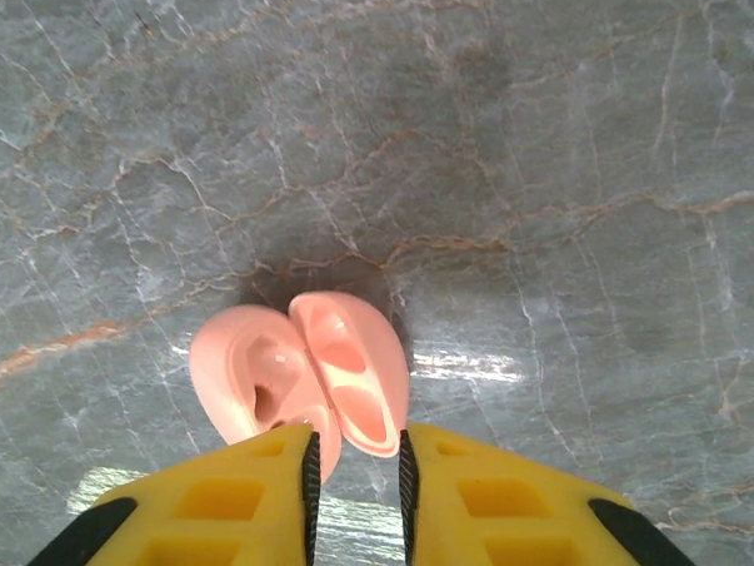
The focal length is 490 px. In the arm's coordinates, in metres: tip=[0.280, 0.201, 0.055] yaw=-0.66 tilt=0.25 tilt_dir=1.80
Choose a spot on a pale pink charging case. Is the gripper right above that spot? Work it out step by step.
Pale pink charging case: pixel (324, 365)
Where the gripper would land: (379, 385)
Error right in the image ≈ -0.013 m
Error up in the image ≈ 0.002 m
Image right, in the arm's axes = (cos(yaw), sin(yaw)) = (cos(-0.66), sin(-0.66)) = (0.790, -0.613)
Image up, in the arm's axes = (-sin(yaw), cos(yaw)) = (0.613, 0.790)
Move = error right * image right + error up * image up = -0.013 * (0.790, -0.613) + 0.002 * (0.613, 0.790) = (-0.009, 0.010) m
New position = tip + move = (0.280, 0.201) + (-0.009, 0.010) = (0.271, 0.211) m
Length of the move = sqrt((-0.009)^2 + 0.010^2) = 0.013 m
Lined up (within 0.02 m)? 0.013 < 0.02, so yes
